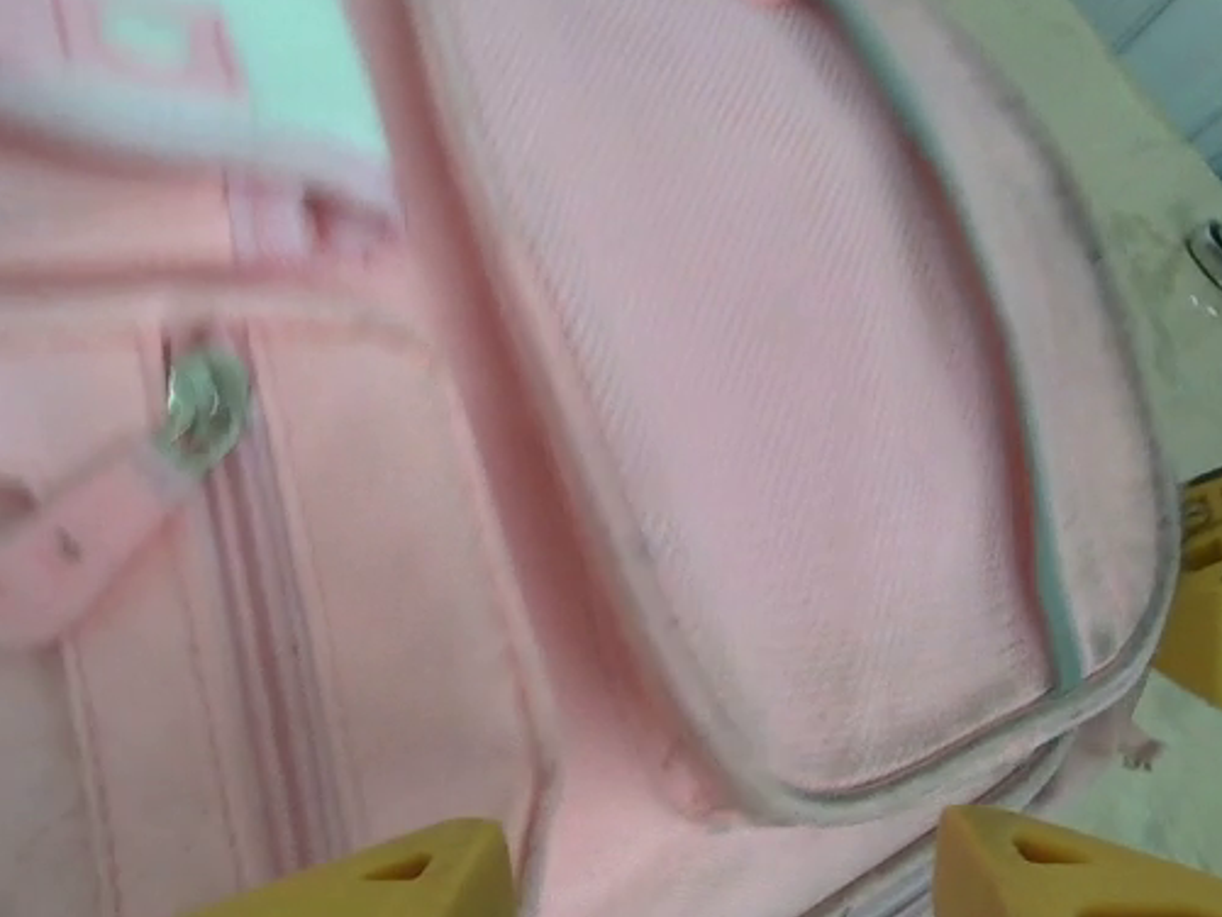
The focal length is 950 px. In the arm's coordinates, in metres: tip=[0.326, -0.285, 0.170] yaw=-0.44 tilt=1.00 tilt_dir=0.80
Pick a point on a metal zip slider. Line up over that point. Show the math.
Metal zip slider: pixel (30, 584)
Going straight down, the gripper lands at: (566, 889)
Gap right in the picture ≈ -0.071 m
Gap up in the picture ≈ 0.031 m
Picture right, in the arm's axes = (cos(yaw), sin(yaw)) = (cos(-0.44), sin(-0.44)) = (0.905, -0.426)
Picture up, in the arm's axes = (-sin(yaw), cos(yaw)) = (0.426, 0.905)
Move = gap right × picture right + gap up × picture up = -0.071 × (0.905, -0.426) + 0.031 × (0.426, 0.905) = (-0.051, 0.058) m
New position = tip + move = (0.326, -0.285) + (-0.051, 0.058) = (0.275, -0.227) m
Distance to move = √((-0.051)² + 0.058²) = 0.077 m
Lined up already (within 0.02 m)? 0.077 ≥ 0.02, so no
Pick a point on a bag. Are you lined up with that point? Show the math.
Bag: pixel (535, 376)
Going straight down, the gripper lands at: (566, 889)
Gap right in the picture ≈ -0.013 m
Gap up in the picture ≈ 0.075 m
Picture right, in the arm's axes = (cos(yaw), sin(yaw)) = (cos(-0.44), sin(-0.44)) = (0.905, -0.426)
Picture up, in the arm's axes = (-sin(yaw), cos(yaw)) = (0.426, 0.905)
Move = gap right × picture right + gap up × picture up = -0.013 × (0.905, -0.426) + 0.075 × (0.426, 0.905) = (0.020, 0.073) m
New position = tip + move = (0.326, -0.285) + (0.020, 0.073) = (0.346, -0.212) m
Distance to move = √(0.020² + 0.073²) = 0.076 m
Lined up (within 0.02 m)? 0.076 ≥ 0.02, so no
